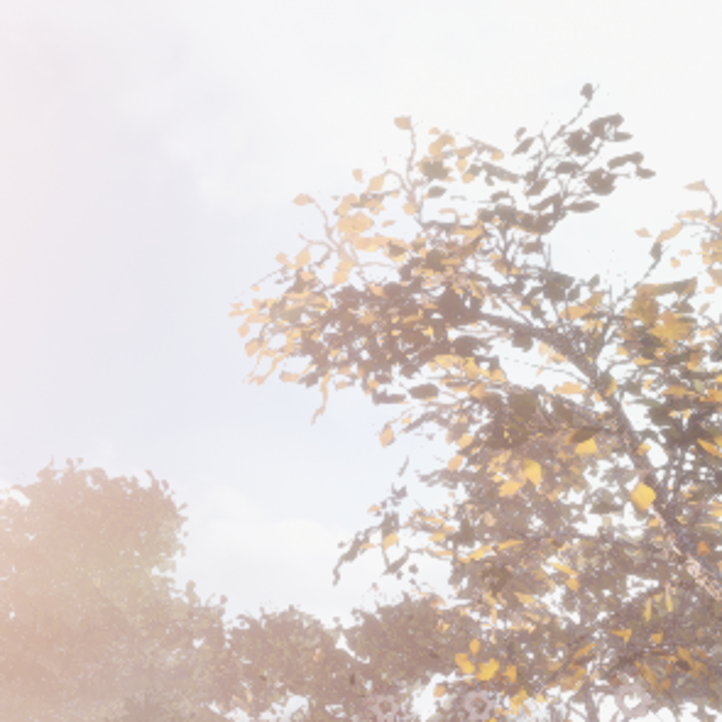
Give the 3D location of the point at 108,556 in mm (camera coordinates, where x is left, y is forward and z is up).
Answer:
(19443, 57385, -15107)

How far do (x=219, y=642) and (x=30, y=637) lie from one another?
1471cm

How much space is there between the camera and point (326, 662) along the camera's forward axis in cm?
5569

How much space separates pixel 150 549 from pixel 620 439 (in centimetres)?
4167

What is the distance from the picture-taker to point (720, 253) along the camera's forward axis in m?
35.3

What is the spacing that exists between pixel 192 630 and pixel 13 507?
27.8m

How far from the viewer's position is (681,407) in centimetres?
2856

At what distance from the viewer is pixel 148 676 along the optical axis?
53263mm

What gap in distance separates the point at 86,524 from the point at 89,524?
829 mm

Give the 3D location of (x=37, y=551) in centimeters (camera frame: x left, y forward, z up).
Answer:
(2574, 5881, -1529)

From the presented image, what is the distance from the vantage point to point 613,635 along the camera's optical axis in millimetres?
32939

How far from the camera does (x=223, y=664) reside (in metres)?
63.1

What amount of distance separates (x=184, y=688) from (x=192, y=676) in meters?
4.89

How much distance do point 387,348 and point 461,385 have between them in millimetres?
4110

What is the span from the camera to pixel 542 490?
5650 centimetres

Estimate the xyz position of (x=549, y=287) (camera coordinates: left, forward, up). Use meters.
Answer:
(-6.16, 27.73, 2.40)

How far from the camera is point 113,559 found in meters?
56.8

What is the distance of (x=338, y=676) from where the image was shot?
55888 millimetres
